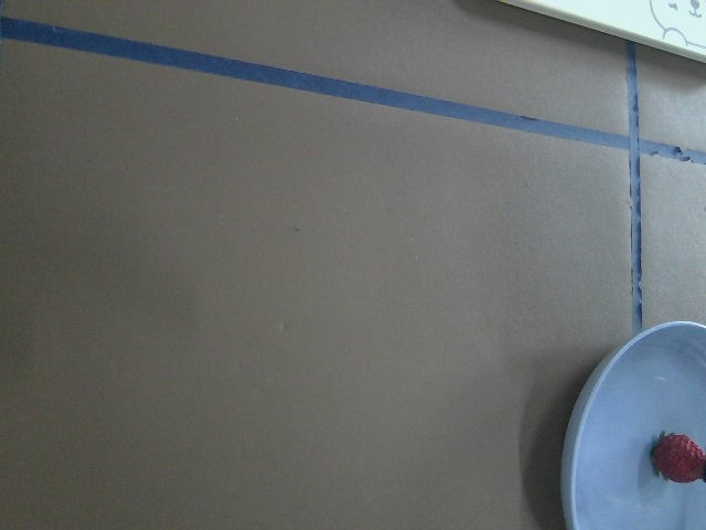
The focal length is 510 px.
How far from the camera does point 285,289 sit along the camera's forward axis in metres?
0.272

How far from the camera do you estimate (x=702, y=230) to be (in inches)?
15.66

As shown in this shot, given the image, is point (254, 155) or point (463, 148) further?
point (463, 148)

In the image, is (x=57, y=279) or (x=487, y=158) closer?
(x=57, y=279)

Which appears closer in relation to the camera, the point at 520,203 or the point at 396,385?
the point at 396,385

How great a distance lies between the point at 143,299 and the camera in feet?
0.806

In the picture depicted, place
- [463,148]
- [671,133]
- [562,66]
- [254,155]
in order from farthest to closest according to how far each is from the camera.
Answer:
[671,133] > [562,66] > [463,148] > [254,155]

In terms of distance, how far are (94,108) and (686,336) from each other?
39.3 centimetres

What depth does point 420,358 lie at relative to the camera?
0.300m

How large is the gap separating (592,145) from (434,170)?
0.131 metres

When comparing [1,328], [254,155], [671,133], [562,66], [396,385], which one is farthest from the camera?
[671,133]

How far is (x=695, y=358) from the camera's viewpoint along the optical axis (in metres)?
0.370

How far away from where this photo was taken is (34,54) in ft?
0.773

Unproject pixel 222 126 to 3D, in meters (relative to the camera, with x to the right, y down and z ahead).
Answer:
(-0.067, -0.073, 0.265)

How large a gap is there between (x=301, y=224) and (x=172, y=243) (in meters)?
0.067

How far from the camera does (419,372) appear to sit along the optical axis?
0.299 m

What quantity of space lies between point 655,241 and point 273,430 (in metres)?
0.307

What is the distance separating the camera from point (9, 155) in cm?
22.9

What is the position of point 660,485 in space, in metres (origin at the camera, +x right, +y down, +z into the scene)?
(0.215, 0.153, 0.356)

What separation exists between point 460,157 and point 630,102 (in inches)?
6.19

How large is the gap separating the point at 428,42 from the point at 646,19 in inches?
7.44

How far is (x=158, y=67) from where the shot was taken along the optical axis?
25.5 cm

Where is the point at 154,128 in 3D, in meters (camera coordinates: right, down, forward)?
(-0.098, -0.068, 0.252)
